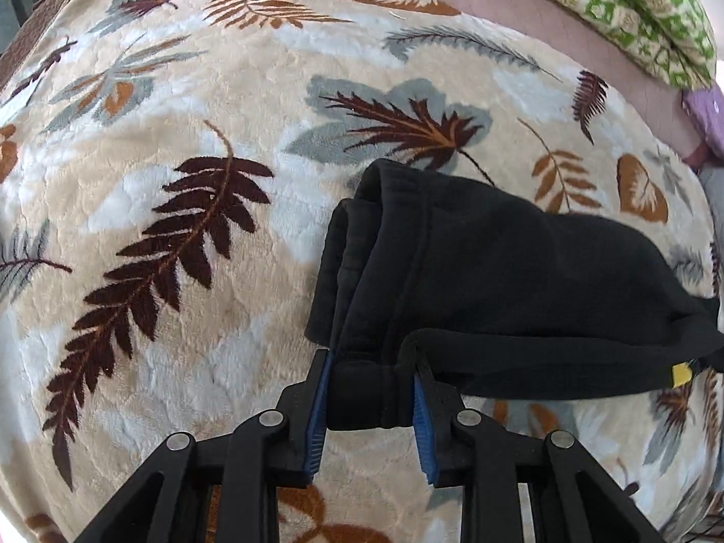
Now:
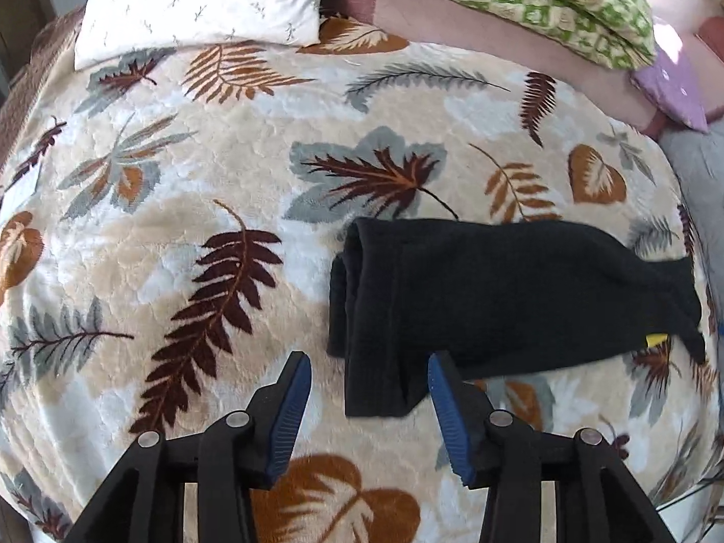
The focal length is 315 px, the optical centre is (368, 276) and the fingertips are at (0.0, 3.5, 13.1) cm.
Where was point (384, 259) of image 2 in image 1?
[409, 212]
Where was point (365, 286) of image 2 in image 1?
[382, 243]
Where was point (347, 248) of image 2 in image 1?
[358, 198]
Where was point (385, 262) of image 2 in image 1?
[410, 215]
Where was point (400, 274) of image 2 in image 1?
[426, 236]
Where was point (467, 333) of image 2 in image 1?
[491, 326]
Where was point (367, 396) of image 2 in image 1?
[353, 398]
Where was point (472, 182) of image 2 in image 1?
[518, 159]
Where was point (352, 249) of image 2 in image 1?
[364, 200]
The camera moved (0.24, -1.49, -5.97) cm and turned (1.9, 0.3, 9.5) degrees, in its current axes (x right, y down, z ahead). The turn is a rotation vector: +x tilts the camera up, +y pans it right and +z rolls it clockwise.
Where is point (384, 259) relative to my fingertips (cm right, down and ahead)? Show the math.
Match in image 1: (409, 212)
Lens distortion: small
With the camera's turn undone = (409, 212) rotated by (-1.9, -0.3, -9.5) degrees = (397, 217)
Disparity in y = 217 - 259 = -42 px
Pixels from centre = 217 - 276 = -59 px
Depth = (focal length * move down - pixels from centre * move ahead) / disparity = (315 * (-1.49) - (-59) * (-5.97)) / (-42) = (-469.35 - 352.23) / (-42) = -821.58 / (-42) = 19.6 cm
Right of the camera = (x - centre x) * depth / focal length = (384 - 368) * 19.6 / 315 = 1.0 cm
Down from the camera = (y - centre y) * depth / focal length = (259 - 276) * 19.6 / 315 = -1.1 cm
Offset = (right, down, depth) - fingertips = (1.0, -1.1, 19.6) - (0.0, 3.5, 13.1) = (1.0, -4.6, 6.5) cm
Would closing now pinch that exact spot? no
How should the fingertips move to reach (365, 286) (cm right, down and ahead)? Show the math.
Match in image 1: (382, 243)
Lens distortion: small
With the camera's turn undone = (382, 243) rotated by (-1.9, -0.3, -9.5) degrees = (376, 252)
Disparity in y = 252 - 286 = -34 px
Pixels from centre = 252 - 276 = -24 px
Depth = (focal length * move down - pixels from centre * move ahead) / disparity = (315 * (-1.49) - (-24) * (-5.97)) / (-34) = (-469.35 - 143.28) / (-34) = -612.63 / (-34) = 18.0 cm
Right of the camera = (x - centre x) * depth / focal length = (365 - 368) * 18.0 / 315 = -0.2 cm
Down from the camera = (y - centre y) * depth / focal length = (286 - 276) * 18.0 / 315 = 0.6 cm
Offset = (right, down, depth) - fingertips = (-0.2, 0.6, 18.0) - (0.0, 3.5, 13.1) = (-0.2, -2.9, 4.9) cm
Would closing now pinch that exact spot? no
